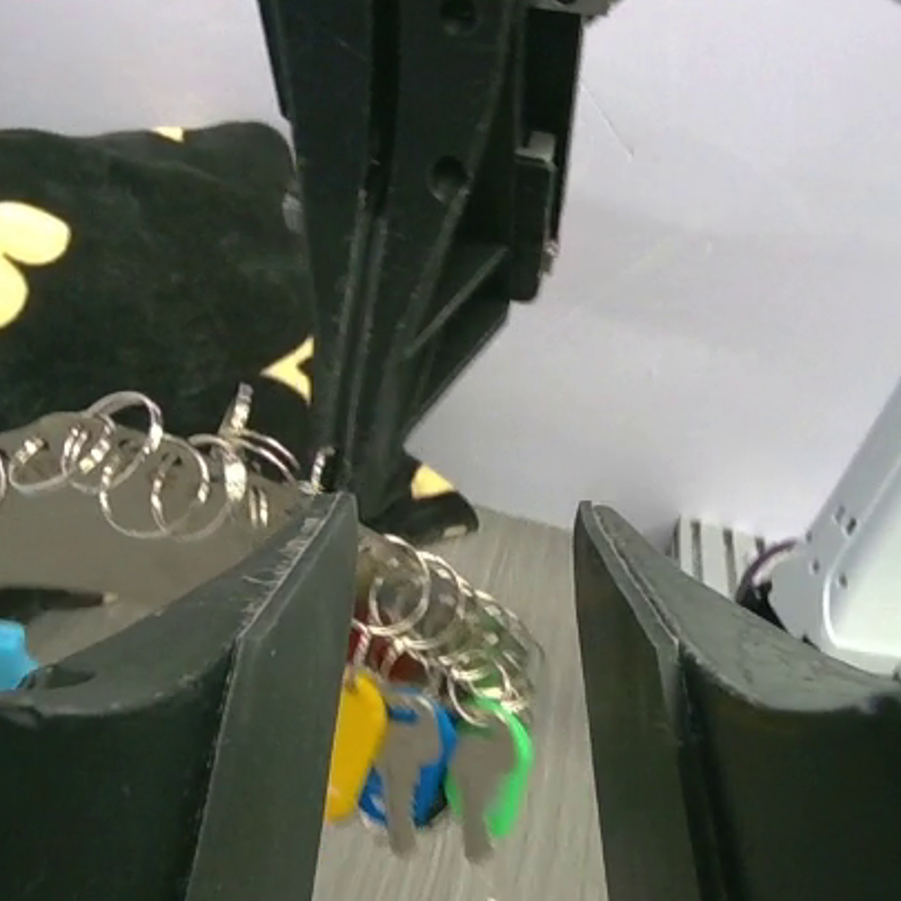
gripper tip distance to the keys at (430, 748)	3 inches.
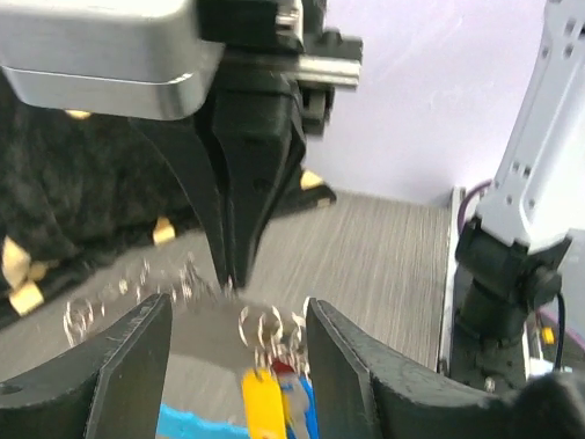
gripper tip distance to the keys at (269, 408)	4 inches.
